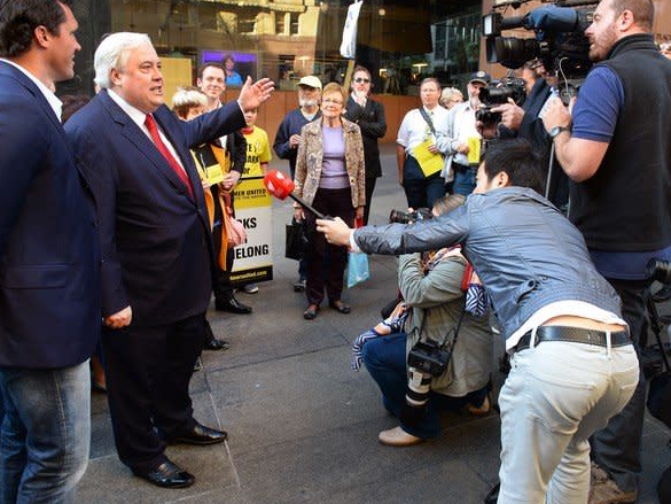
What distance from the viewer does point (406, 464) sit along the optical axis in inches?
125

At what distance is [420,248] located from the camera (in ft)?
7.64

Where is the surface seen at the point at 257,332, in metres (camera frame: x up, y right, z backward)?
(-0.63, -0.61, -4.99)

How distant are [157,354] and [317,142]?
2.79 metres

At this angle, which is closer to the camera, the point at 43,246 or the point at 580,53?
the point at 43,246

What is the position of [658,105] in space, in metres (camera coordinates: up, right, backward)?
(0.61, 1.34, -2.59)

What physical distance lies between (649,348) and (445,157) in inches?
122

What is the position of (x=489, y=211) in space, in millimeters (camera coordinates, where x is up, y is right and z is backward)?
(142, 544, -2224)

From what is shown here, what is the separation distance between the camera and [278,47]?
15609 millimetres

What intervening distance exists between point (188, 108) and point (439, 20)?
52.8 feet

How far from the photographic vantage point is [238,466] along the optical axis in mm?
3189

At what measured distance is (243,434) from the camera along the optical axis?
3497mm

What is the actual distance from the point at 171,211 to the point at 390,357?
1.36 metres

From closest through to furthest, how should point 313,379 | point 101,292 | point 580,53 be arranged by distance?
1. point 101,292
2. point 580,53
3. point 313,379

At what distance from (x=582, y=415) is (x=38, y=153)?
6.07 feet

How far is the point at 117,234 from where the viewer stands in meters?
2.82

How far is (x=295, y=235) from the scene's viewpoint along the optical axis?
205 inches

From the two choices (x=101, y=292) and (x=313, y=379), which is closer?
(x=101, y=292)

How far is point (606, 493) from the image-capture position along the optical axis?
109 inches

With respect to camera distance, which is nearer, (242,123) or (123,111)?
(123,111)

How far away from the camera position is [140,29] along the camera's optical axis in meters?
14.2

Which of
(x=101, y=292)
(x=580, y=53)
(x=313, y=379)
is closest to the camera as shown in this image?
(x=101, y=292)

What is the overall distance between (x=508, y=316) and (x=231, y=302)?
3.61m
